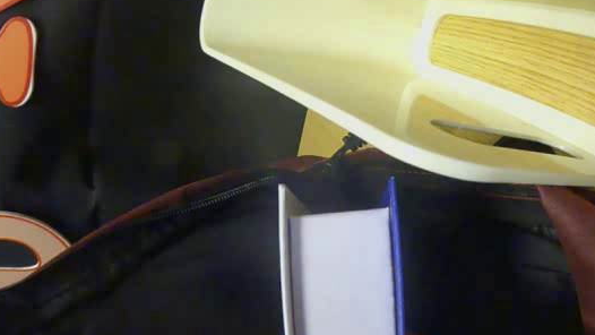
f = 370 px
What's the camera's distance to the spot at pixel <496, 85>? Report lengths in m. Just the number.

0.197

How far is the spot at pixel <420, 15> from me, looking through this camera? Report lengths in m. Just the number.

0.262

Say how far the spot at pixel <164, 149> is from the spot at pixel <420, 15>. Report lengths in m. Just the number.

0.384

camera to the spot at pixel <483, 89> longer than camera to the spot at pixel <305, 123>?

no

How far does the camera sit from the spot at pixel <226, 87>? Report lengths in m. Just the number.

0.481

camera to the spot at pixel <164, 149> distance pls
Report lengths in m. Just the number.

0.491

